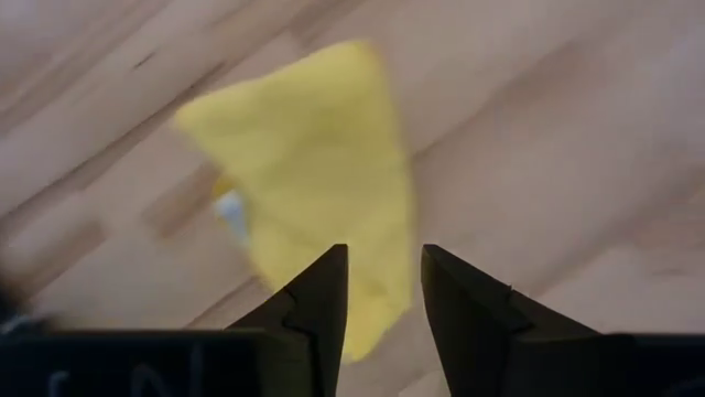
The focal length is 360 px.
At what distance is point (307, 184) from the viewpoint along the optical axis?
0.255 m

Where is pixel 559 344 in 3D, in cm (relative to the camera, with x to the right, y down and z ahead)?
(2.7, 1.8, 4.6)

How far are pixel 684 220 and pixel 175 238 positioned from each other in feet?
1.270

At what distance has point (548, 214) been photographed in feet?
0.874

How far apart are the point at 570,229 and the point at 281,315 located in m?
0.268

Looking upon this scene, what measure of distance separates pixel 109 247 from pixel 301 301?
0.285m

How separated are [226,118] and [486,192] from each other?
195 millimetres

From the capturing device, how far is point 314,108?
0.738 ft

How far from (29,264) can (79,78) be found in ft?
0.510

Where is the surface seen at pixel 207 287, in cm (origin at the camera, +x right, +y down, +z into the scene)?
(-11.7, 6.7, 28.2)

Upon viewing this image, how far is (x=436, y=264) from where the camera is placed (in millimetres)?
89

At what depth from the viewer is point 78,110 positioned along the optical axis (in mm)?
278

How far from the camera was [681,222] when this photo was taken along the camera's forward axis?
26.2 cm

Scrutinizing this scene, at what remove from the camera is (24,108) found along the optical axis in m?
0.280

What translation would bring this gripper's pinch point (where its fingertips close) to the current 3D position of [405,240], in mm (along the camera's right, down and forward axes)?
(27, 9, 152)

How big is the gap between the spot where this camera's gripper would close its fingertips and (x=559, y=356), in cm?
6.6

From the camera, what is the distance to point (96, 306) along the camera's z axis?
0.287m

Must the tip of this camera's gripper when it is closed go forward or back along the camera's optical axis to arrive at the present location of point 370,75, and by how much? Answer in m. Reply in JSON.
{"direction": "forward", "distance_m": 0.116}

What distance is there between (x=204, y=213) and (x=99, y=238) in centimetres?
8.9

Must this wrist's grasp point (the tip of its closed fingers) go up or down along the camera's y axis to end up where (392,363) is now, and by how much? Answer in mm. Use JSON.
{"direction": "down", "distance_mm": 107}

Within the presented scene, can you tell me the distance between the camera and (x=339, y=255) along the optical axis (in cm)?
9.6

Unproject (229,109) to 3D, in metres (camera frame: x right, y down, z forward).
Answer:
(-0.085, -0.063, 0.242)
